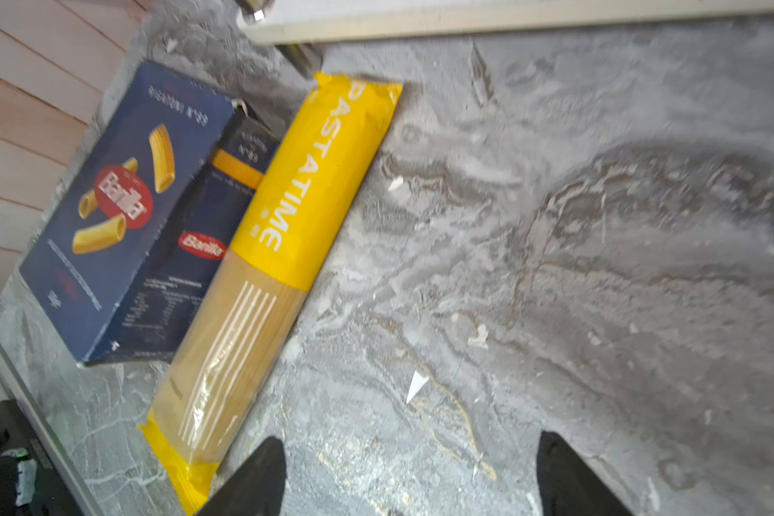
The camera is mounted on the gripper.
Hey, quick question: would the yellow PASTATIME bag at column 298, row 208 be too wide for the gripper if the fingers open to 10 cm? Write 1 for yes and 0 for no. 0
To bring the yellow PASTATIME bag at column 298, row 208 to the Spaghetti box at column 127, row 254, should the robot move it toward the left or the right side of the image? left
